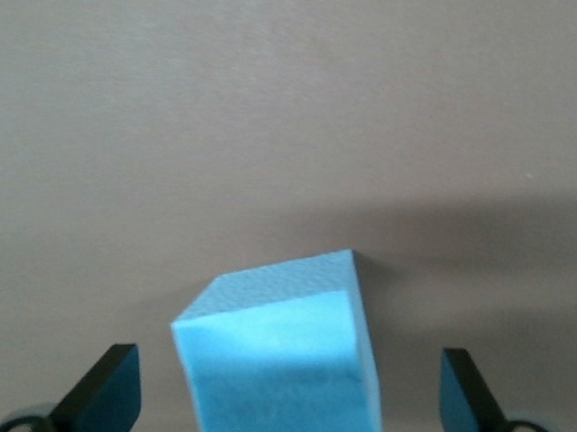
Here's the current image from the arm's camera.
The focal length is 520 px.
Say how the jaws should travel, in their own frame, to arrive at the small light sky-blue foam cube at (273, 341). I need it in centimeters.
left by 0.5 cm, then up by 1.2 cm, then back by 1.4 cm

